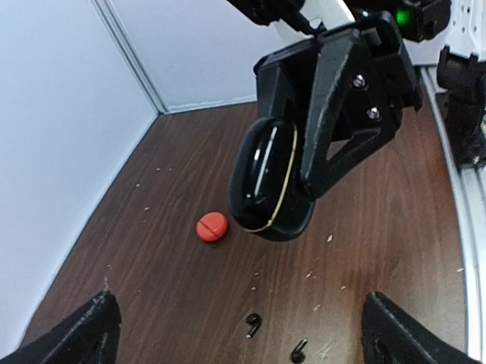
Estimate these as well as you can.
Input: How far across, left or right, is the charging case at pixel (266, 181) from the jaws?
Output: 1.0 cm right
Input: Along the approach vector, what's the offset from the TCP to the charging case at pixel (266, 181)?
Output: 4.4 cm
